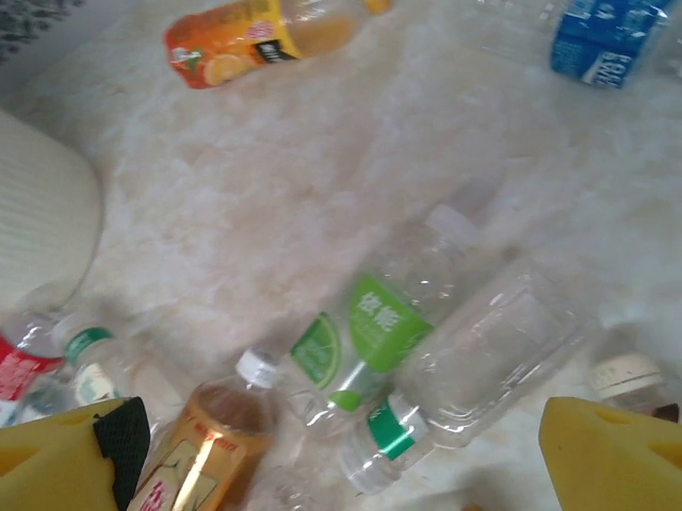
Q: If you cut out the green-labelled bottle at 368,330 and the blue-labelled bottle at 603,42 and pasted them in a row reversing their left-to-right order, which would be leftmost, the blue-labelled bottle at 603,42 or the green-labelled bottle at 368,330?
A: The blue-labelled bottle.
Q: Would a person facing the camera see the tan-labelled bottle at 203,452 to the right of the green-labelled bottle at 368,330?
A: Yes.
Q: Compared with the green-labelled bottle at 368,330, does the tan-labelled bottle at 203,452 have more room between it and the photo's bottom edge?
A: No.
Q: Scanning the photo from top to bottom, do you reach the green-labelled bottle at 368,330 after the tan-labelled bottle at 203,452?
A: No.
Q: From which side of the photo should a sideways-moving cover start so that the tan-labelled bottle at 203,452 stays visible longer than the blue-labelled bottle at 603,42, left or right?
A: Right.
